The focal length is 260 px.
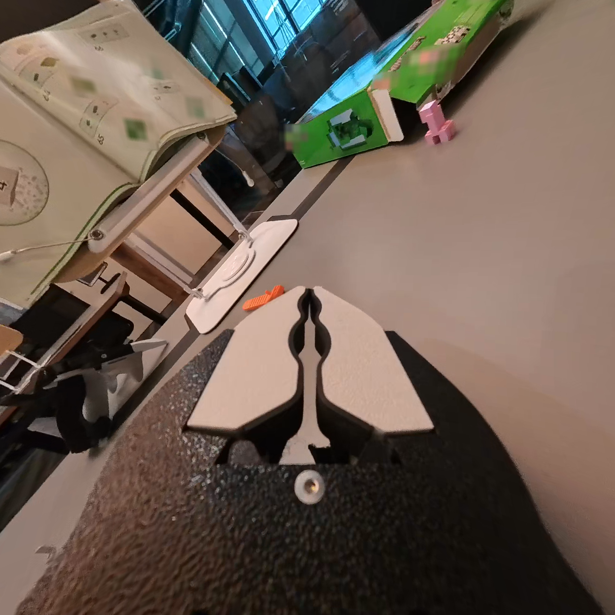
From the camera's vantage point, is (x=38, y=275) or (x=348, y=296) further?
(x=38, y=275)

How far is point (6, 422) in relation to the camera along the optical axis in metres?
1.39

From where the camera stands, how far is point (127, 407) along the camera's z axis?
0.38m

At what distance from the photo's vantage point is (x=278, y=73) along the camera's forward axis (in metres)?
3.28

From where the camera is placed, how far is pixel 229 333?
9.4 centimetres

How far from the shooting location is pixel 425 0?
40.81 inches

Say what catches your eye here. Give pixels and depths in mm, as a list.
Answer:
- grey table [466, 249]: 181 mm
- white stand [239, 276]: 410 mm

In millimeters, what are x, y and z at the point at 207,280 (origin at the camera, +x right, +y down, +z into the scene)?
(-203, -55, 524)

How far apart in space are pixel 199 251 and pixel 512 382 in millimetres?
3951

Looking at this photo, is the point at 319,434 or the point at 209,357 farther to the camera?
the point at 319,434

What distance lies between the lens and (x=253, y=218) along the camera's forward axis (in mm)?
3546

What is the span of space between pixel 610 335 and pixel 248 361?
15.0cm

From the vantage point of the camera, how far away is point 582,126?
0.601 feet

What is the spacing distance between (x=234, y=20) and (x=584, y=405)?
6975 mm

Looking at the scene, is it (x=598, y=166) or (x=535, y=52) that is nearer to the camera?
(x=598, y=166)

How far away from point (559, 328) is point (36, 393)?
514 mm

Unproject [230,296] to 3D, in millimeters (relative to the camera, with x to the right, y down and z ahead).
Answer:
(-115, -16, 383)

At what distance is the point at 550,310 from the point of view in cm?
12.8
